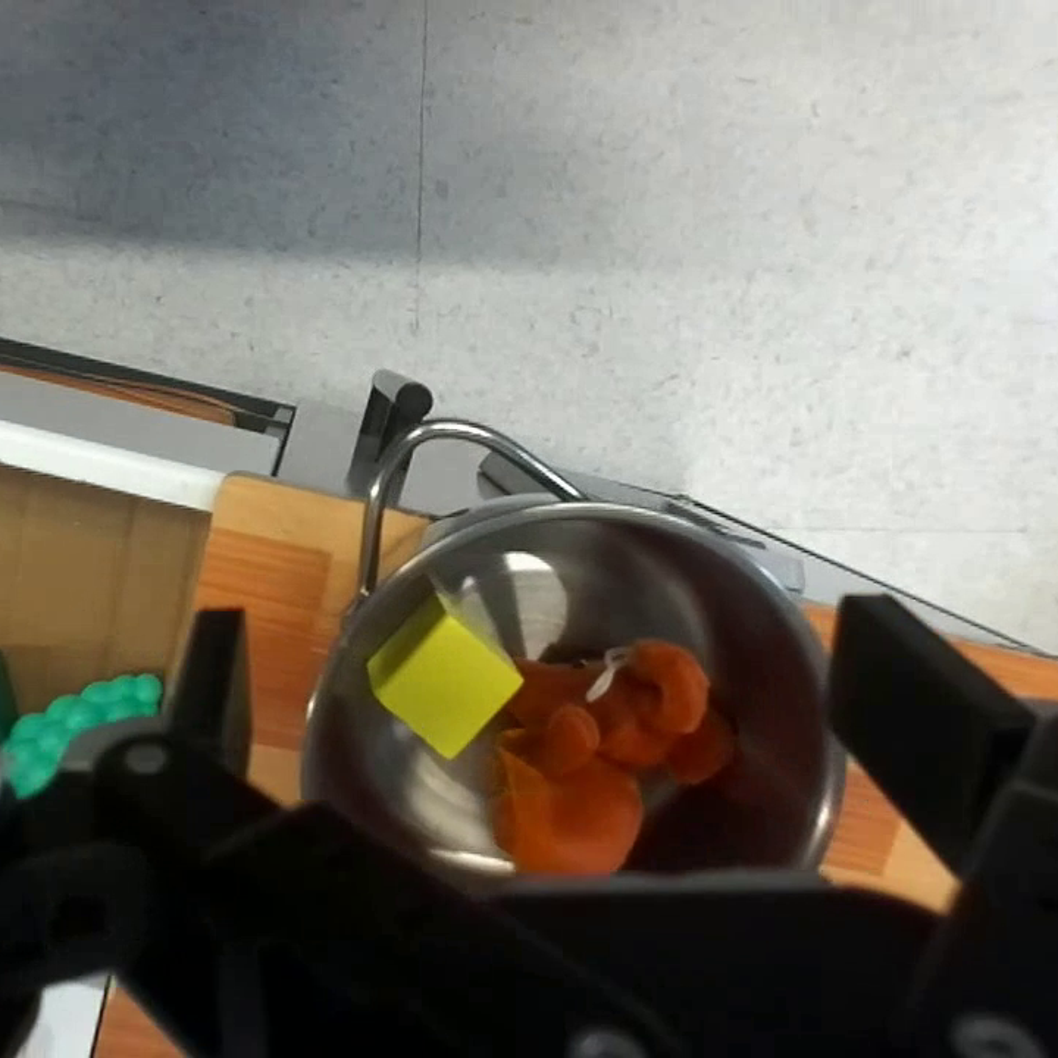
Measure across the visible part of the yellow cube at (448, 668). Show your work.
Actual span ≈ 3.2 cm
Endpoints: (402, 720), (479, 635)
Apparent span = √((479 − 402)² + (720 − 635)²) = 115 px
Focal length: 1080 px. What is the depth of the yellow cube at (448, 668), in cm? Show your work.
Depth = focal length × actual span ÷ apparent span = 1080 × 3.2 ÷ 115 = 30.1 cm
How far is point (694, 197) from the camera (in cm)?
86.5
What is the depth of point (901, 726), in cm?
14.1
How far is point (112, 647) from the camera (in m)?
0.419
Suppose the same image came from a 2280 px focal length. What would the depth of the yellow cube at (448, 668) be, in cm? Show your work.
Depth = focal length × actual span ÷ apparent span = 2280 × 3.2 ÷ 115 = 63.4 cm
